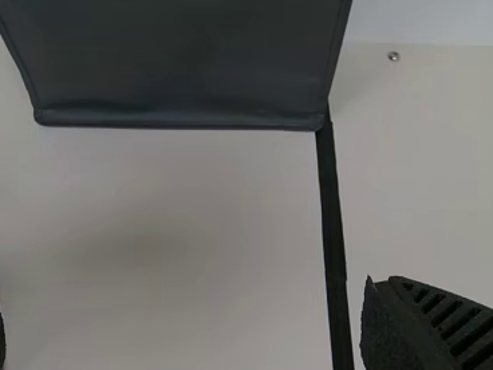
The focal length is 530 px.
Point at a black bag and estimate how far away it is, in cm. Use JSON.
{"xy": [164, 32], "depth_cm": 43.3}
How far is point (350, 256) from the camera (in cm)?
47.9
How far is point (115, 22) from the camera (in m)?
0.422
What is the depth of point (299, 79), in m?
0.488
